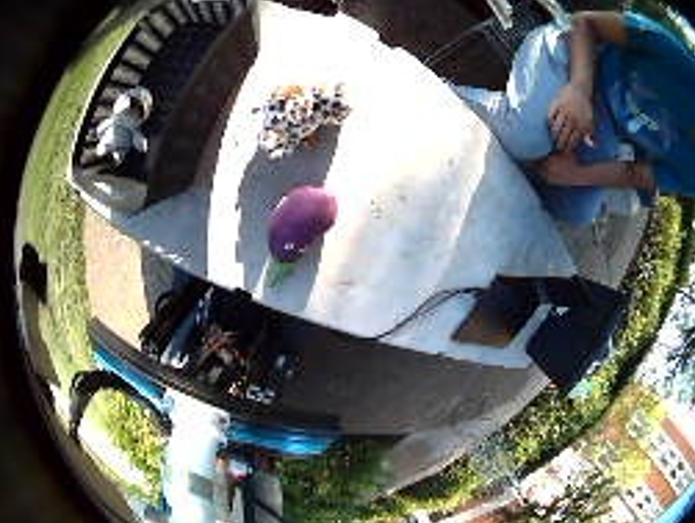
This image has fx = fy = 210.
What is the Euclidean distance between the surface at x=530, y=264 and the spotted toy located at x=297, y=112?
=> 0.731 meters
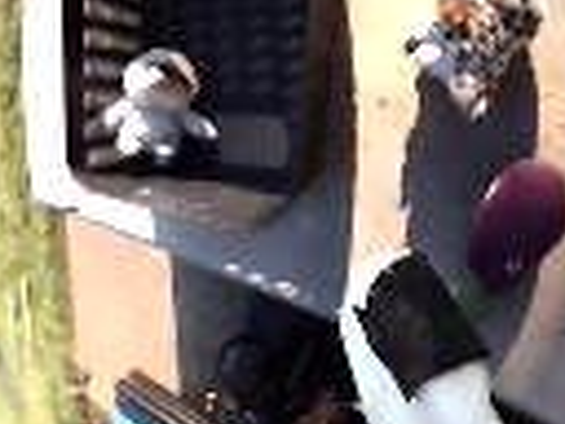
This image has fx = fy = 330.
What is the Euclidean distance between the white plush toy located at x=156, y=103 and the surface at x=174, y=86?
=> 0.032 meters
